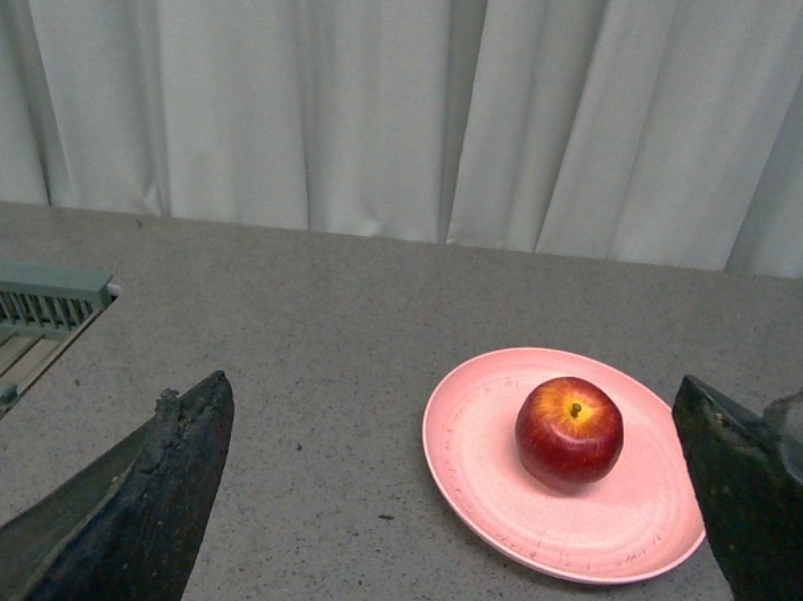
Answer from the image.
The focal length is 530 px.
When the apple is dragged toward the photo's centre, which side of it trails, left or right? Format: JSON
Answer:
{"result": "right"}
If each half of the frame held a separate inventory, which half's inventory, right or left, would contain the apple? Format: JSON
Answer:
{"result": "right"}
